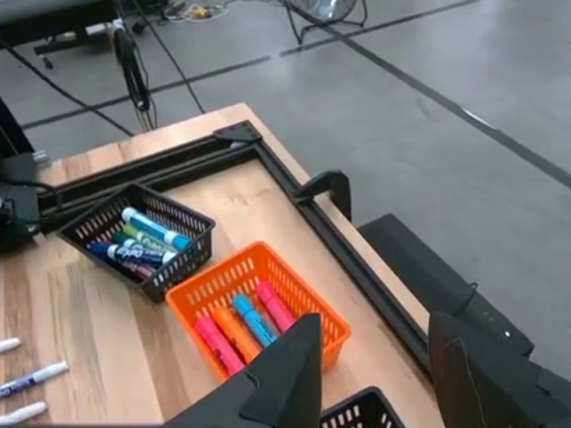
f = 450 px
The sideways correction needed to align the end effector with the orange marker at (239, 337) is 10.0 cm to the left.
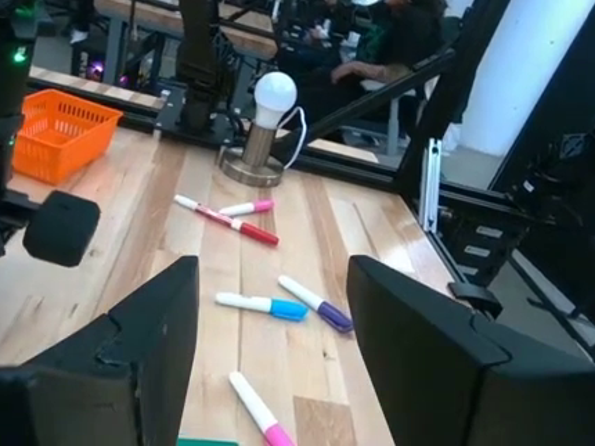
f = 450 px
The sideways correction needed to align the end effector with the orange basket at (44, 154) is 21.9 cm to the left.
